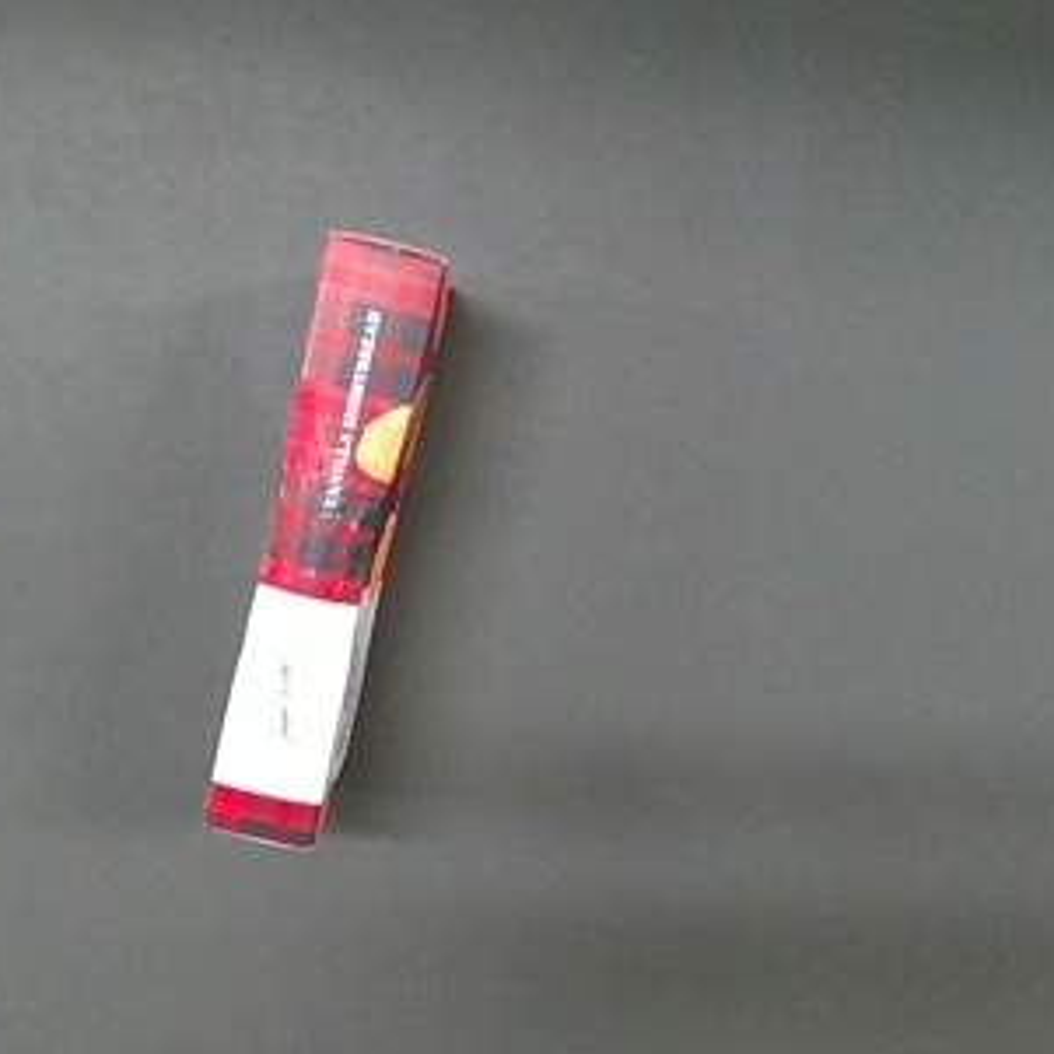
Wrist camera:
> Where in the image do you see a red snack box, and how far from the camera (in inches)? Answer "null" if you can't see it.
334,544, 17.9 in
